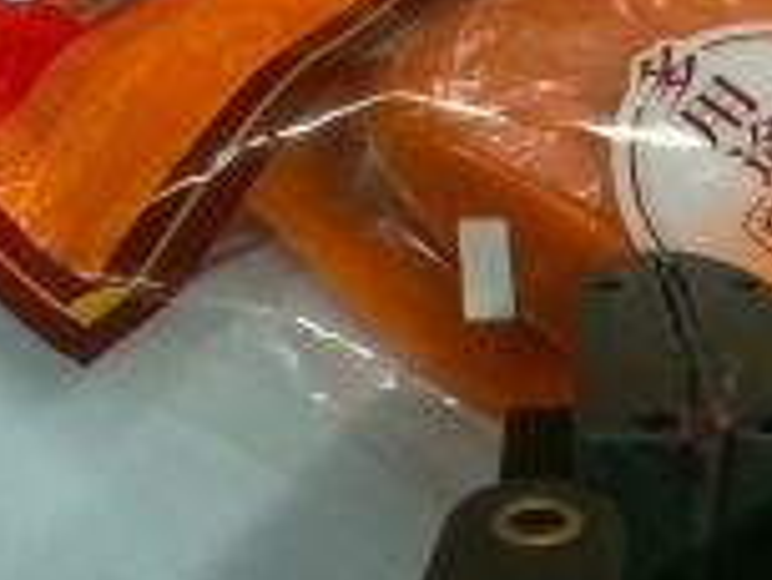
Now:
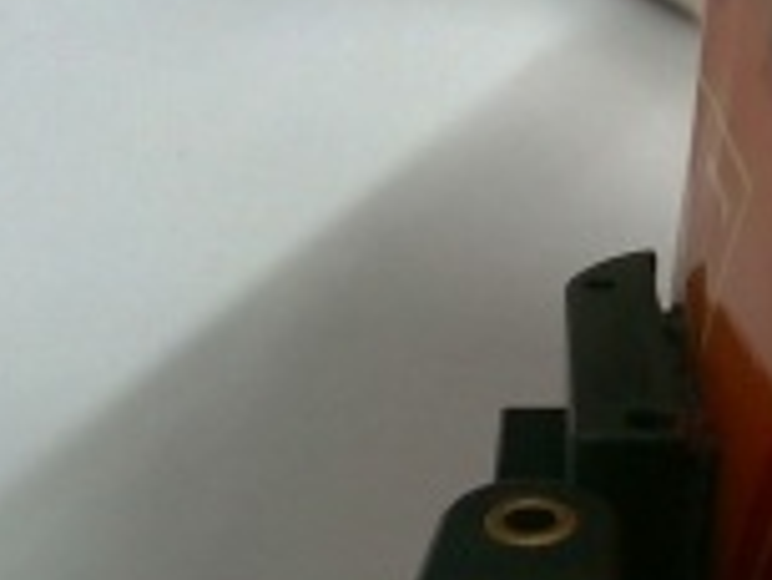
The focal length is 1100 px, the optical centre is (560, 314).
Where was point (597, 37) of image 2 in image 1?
out of view
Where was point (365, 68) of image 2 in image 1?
out of view
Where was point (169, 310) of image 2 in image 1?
out of view
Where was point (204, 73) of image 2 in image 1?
out of view
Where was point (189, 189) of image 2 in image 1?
out of view
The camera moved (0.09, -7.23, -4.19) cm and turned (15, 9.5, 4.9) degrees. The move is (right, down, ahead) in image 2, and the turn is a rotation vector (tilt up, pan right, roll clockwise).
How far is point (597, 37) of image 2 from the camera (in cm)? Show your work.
Same point in image 1: out of view, so can't triangulate
Depth ≈ 31.0 cm
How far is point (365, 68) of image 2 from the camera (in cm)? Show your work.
Same point in image 1: out of view, so can't triangulate
Depth ≈ 27.9 cm
